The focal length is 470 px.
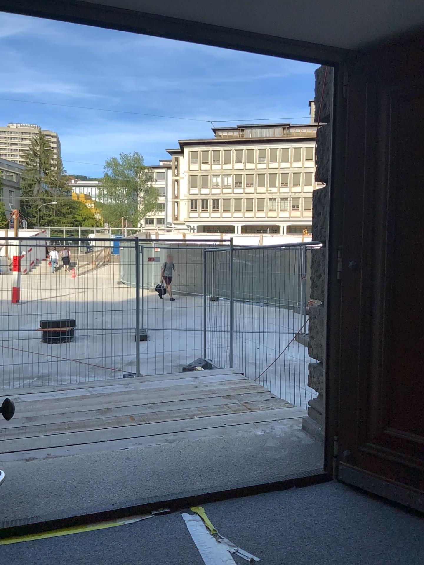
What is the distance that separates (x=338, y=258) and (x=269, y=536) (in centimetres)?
177

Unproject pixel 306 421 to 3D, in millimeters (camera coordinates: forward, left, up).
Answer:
(4152, -845, -1281)

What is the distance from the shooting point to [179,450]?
3.65m

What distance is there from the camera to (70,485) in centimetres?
307

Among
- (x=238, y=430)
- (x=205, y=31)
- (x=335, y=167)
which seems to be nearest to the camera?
(x=205, y=31)

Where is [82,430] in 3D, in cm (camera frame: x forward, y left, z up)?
(405, 111, -133)

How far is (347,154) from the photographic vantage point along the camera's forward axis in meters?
3.12

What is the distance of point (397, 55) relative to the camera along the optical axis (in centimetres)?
285

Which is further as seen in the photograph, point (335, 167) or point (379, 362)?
point (335, 167)

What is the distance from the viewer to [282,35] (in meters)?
2.91

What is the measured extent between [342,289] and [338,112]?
1.18 meters

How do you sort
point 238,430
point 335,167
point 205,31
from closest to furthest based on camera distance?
1. point 205,31
2. point 335,167
3. point 238,430

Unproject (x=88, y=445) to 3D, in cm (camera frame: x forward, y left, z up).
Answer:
(372, 97, -134)

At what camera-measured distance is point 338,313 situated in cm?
325

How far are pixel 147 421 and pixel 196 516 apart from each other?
157 cm

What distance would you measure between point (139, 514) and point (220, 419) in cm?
162

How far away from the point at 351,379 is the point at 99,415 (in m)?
2.43

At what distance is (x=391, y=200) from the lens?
2891 millimetres

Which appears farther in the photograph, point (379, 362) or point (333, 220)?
point (333, 220)

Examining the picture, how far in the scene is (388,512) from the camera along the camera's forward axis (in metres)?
2.87

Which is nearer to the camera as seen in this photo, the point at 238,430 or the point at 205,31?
the point at 205,31

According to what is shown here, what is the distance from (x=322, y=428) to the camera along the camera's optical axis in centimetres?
352

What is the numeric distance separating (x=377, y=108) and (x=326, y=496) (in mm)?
2499
